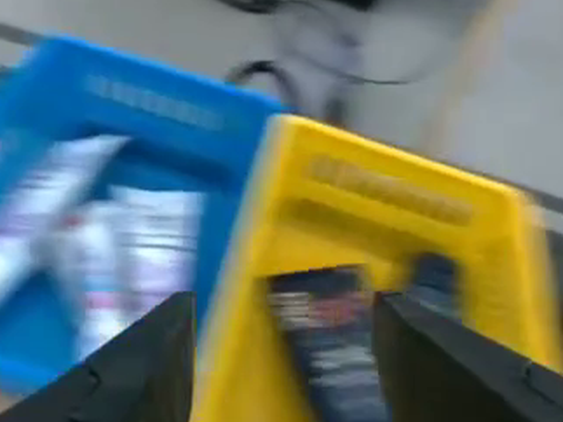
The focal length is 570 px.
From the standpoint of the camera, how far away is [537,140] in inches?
79.61

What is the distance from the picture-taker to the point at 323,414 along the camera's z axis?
0.701 ft

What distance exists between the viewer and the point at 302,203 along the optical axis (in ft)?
0.950

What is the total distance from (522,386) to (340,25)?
223.8 cm

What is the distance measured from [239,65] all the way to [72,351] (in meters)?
1.712

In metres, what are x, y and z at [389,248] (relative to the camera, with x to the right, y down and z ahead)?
(0.054, 0.019, 0.294)

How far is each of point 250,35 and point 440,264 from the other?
5.952 feet

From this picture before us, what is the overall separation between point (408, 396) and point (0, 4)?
1.995 m

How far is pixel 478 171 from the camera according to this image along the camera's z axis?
71.49 inches

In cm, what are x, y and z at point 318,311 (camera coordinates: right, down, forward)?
(1.5, 4.3, 24.4)

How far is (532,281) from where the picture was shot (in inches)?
9.37

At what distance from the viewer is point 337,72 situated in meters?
1.962

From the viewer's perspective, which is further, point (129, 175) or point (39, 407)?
point (129, 175)

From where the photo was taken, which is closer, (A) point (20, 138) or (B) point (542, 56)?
(A) point (20, 138)

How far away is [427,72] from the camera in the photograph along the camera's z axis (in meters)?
2.114

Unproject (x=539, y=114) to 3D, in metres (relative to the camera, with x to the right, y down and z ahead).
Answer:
(0.935, -0.353, 2.143)

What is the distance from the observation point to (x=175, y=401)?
0.082 metres

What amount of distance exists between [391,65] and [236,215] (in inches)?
75.79

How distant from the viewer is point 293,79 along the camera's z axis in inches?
73.54

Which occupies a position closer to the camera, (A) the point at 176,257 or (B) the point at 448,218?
(A) the point at 176,257

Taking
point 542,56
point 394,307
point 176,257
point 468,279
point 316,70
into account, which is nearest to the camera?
point 394,307

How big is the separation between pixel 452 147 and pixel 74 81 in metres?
1.741

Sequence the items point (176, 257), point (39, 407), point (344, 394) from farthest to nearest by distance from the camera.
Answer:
1. point (176, 257)
2. point (344, 394)
3. point (39, 407)
